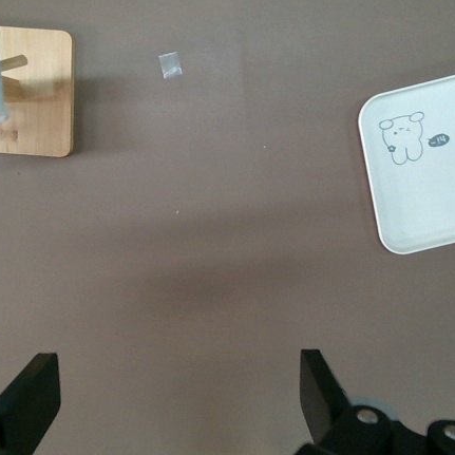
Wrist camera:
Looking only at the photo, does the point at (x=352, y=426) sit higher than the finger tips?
no
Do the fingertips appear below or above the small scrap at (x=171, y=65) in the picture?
below
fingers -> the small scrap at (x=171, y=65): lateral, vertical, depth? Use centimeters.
left: 3.8 cm, up: 21.1 cm, forward: 38.6 cm
